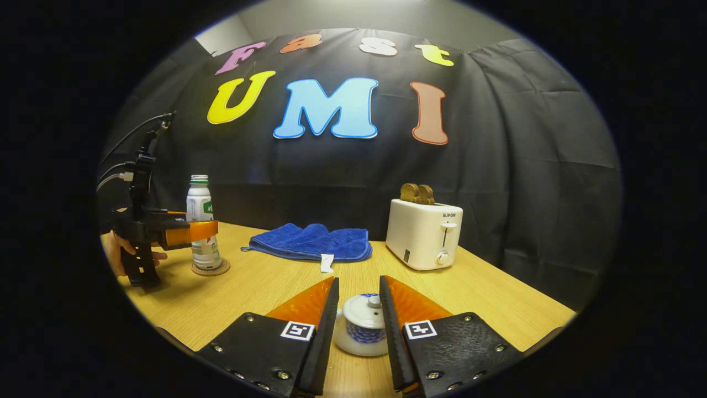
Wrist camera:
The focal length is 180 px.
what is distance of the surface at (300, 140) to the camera 0.551 m
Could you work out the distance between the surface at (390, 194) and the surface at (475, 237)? 0.389 m
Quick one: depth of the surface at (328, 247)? 0.415 m
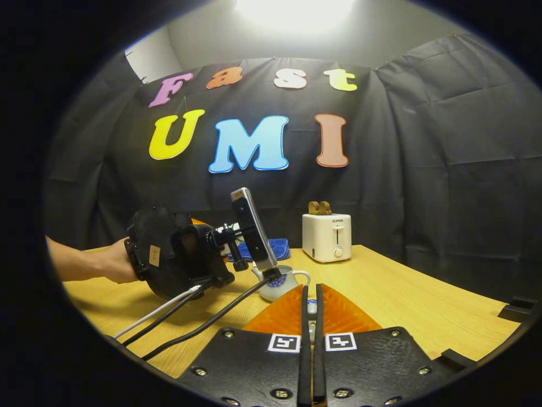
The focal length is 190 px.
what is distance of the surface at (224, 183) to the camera 0.791 m
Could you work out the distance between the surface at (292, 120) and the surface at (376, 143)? 0.439 m
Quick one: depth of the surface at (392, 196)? 0.660 m
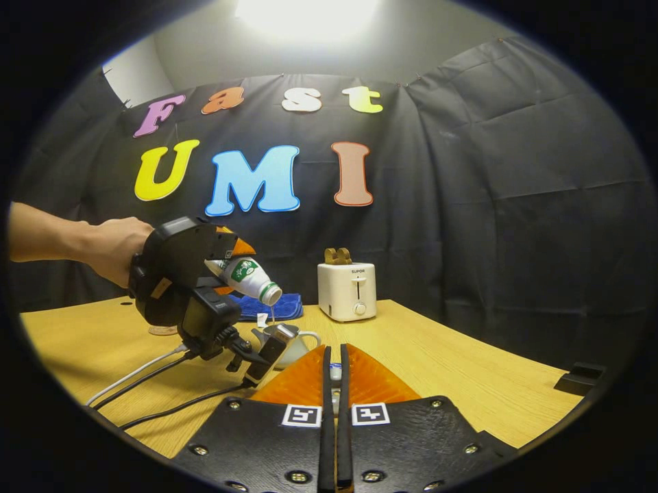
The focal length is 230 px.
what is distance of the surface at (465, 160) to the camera 0.620 m
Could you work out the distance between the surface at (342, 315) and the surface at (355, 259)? 0.326 m
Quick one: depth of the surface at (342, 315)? 0.536 m
